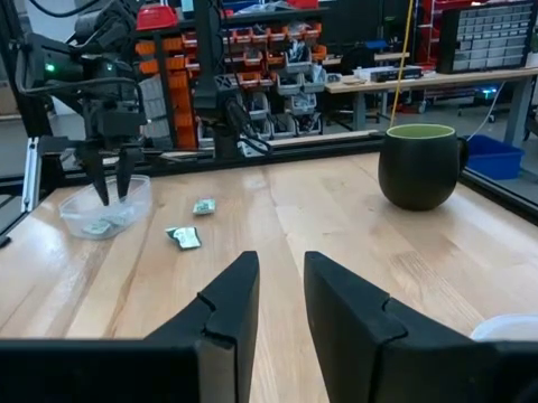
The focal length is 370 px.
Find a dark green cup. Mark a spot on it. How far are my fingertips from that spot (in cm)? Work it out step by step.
Where the fingertips would meet: at (278, 266), depth: about 10.9 cm
Dark green cup: at (425, 155), depth: about 45.6 cm
Ahead = object depth - fingertip depth = 45.6 - 10.9 = 34.7 cm
Right of the fingertips: about 21.8 cm
Down from the fingertips: about -8.0 cm
Straight-line distance = sqrt(ahead^2 + right^2 + down^2) = sqrt(34.7^2 + 21.8^2 + (-8.0)^2) = 41.8 cm
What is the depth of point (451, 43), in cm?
244.6
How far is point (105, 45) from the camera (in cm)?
48.9
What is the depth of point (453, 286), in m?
0.353
